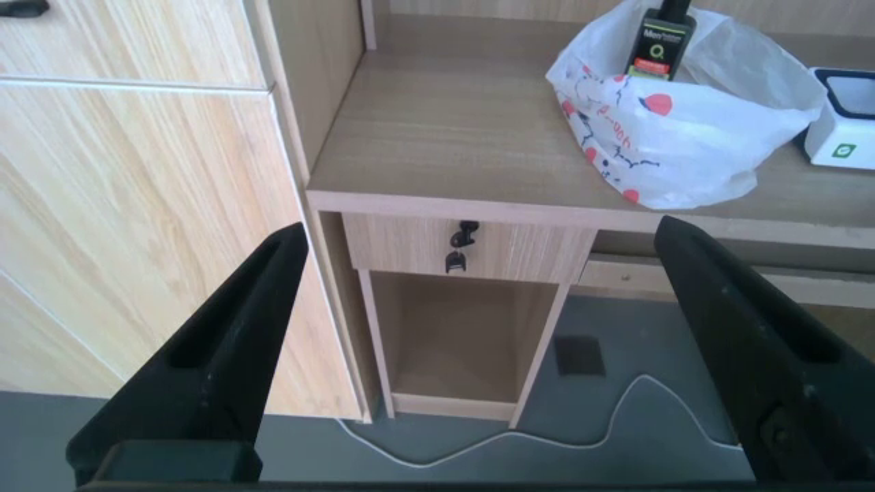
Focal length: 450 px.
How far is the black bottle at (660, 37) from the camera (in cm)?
53.1
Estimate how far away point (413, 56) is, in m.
0.668
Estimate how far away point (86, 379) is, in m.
0.904
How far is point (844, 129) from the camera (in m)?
0.485
